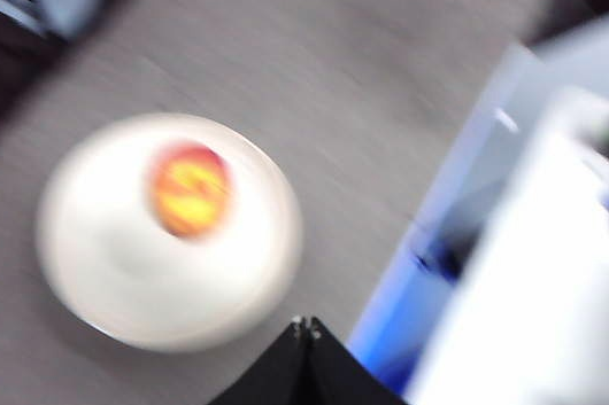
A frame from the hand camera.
Query: For a 500 millimetres opening, is the white plate narrow enough? (yes/no)
Result: yes
Query: What's the distance to the white plate from the camera position? Answer in a sentence.
Result: The range from the camera to the white plate is 454 millimetres.
